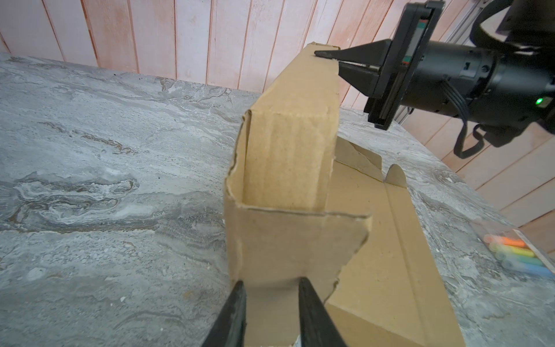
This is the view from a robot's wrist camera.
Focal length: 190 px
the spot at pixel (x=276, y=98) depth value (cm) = 11.0
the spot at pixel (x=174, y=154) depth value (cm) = 28.8
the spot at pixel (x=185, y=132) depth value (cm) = 32.7
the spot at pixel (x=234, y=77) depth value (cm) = 48.0
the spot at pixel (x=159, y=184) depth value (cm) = 24.8
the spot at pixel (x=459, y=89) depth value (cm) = 17.4
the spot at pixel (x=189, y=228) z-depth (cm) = 22.2
